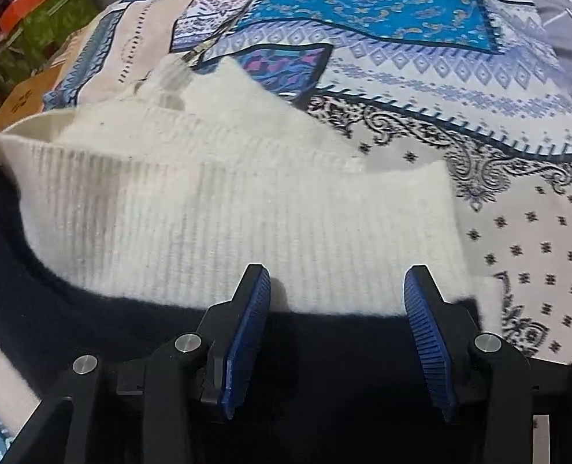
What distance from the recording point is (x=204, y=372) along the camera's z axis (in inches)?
3.09

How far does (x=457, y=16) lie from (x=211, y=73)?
250 mm

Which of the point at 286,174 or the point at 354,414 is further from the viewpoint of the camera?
the point at 286,174

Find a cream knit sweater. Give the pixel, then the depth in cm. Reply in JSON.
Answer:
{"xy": [230, 210], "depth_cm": 15.5}

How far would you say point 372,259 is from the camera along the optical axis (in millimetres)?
141

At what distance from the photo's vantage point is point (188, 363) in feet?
0.252

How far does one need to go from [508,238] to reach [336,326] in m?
0.118

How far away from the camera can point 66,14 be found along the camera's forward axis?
1.174m

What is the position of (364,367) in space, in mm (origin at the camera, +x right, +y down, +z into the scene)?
(27, 51, 123)

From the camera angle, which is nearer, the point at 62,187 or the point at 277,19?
the point at 62,187

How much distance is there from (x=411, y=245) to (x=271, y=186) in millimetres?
67

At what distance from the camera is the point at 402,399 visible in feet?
0.378

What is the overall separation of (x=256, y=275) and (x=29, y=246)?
0.448ft

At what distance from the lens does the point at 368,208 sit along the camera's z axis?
15.4cm

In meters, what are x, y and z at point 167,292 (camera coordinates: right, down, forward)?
(-0.050, 0.026, 0.144)

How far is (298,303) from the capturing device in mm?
137

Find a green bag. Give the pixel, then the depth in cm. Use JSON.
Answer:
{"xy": [56, 24], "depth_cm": 113.8}

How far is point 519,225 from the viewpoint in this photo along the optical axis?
0.174m

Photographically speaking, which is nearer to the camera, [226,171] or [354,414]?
[354,414]
